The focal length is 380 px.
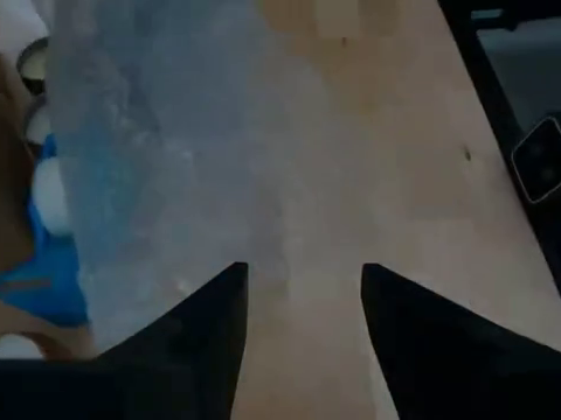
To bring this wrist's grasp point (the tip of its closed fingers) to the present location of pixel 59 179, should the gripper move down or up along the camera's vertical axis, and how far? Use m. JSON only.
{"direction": "up", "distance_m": 0.038}

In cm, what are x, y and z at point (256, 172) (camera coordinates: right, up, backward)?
(-1.8, 2.8, -28.4)

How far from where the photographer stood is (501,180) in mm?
274

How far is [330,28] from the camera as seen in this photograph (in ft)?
1.18

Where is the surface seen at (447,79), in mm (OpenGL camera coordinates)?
(140, 110, -322)

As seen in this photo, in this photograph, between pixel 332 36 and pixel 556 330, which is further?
pixel 332 36

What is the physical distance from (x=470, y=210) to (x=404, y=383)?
0.21 meters

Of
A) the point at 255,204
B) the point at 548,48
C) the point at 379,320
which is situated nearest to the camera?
the point at 379,320

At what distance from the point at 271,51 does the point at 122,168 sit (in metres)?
0.17

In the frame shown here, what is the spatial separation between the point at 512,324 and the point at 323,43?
0.892 feet

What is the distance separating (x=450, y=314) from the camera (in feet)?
0.24

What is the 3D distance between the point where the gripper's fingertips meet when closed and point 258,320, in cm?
13.0

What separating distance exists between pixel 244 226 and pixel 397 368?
0.614 feet

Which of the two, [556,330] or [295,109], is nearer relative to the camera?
[556,330]

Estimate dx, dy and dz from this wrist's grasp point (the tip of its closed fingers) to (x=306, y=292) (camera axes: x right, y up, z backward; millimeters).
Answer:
(10, -32, -128)

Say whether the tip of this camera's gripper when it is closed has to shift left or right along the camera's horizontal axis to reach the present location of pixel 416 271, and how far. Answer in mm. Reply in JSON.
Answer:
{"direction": "right", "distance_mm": 80}

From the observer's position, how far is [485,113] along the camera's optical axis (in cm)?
30.4

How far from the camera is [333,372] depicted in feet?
0.70

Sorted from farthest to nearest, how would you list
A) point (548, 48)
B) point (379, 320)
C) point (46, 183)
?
point (548, 48) > point (46, 183) > point (379, 320)

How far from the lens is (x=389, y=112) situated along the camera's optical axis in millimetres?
308

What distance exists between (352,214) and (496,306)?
10.3 cm

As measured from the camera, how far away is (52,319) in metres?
0.22

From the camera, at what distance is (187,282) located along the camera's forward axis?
24.3cm

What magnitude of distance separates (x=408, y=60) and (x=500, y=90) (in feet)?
0.26

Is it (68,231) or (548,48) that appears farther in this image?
(548,48)

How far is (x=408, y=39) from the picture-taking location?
34.8cm

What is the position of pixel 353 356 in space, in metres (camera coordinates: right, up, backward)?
(0.042, -0.084, -0.217)
